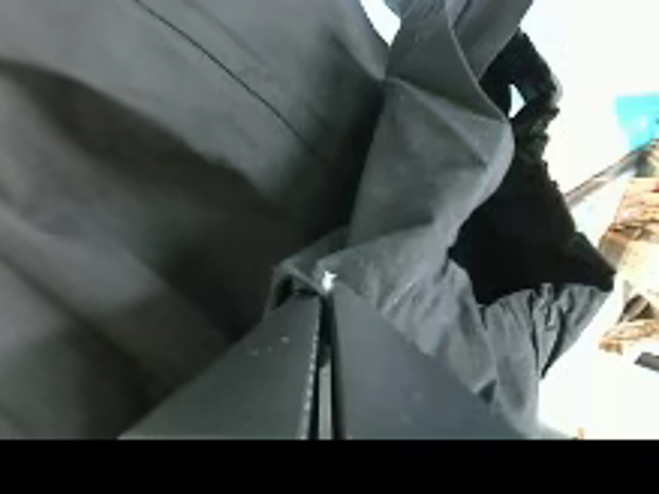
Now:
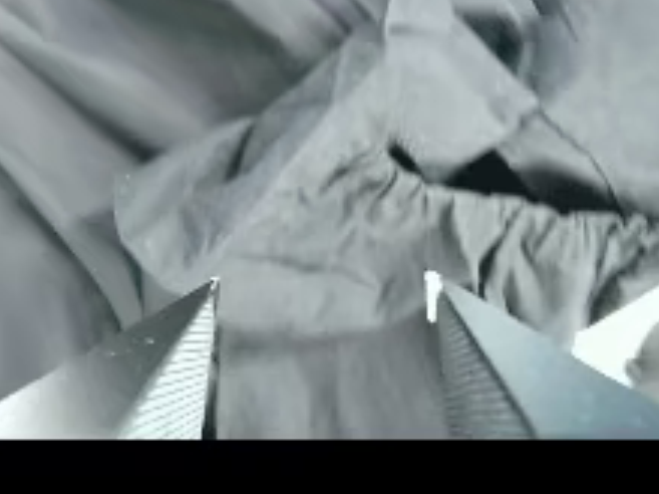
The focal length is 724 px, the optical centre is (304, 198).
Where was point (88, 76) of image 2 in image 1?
[69, 258]
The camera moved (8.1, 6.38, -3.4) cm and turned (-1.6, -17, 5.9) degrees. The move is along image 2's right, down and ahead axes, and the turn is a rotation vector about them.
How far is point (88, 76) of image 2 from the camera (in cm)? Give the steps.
Same point in image 1: (69, 258)
Lens distortion: small
Without the rotation = (69, 258) rotated by (1.6, 17, -5.9) degrees = (297, 247)
Disparity in x = 297 − 88 = 209 px
Pixels from centre = 297 − 304 = -7 px
Depth = (focal length × move right − pixels from centre × move ahead) ÷ disparity = (724 × 8.1 − (-7) × (-3.4)) ÷ 209 = (5864.4 − 23.8) ÷ 209 = 5840.6 ÷ 209 = 27.9 cm
